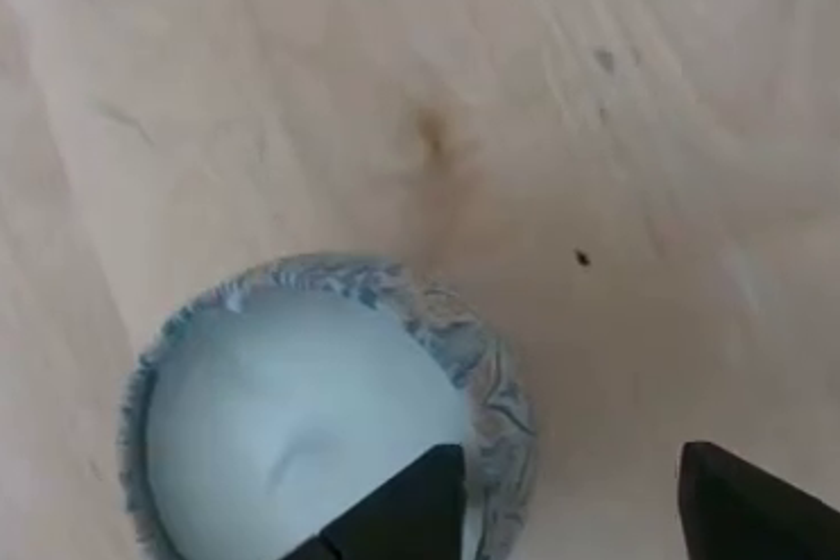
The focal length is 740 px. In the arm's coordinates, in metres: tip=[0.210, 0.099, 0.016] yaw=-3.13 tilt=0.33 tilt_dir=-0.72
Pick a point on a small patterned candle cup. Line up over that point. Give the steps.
Small patterned candle cup: pixel (327, 422)
Going straight down, the gripper lands at: (585, 433)
Offset right in the picture ≈ -0.038 m
Offset up in the picture ≈ 0.004 m
Picture right, in the arm's axes = (cos(yaw), sin(yaw)) = (cos(-3.13), sin(-3.13)) = (-1.000, -0.012)
Picture up, in the arm's axes = (-sin(yaw), cos(yaw)) = (0.012, -1.000)
Move = offset right · picture right + offset up · picture up = -0.038 · (-1.000, -0.012) + 0.004 · (0.012, -1.000) = (0.038, -0.004) m
New position = tip + move = (0.210, 0.099) + (0.038, -0.004) = (0.248, 0.095) m
Length of the move = √(0.038² + (-0.004)²) = 0.038 m
Already lined up (within 0.02 m)? 0.038 ≥ 0.02, so no
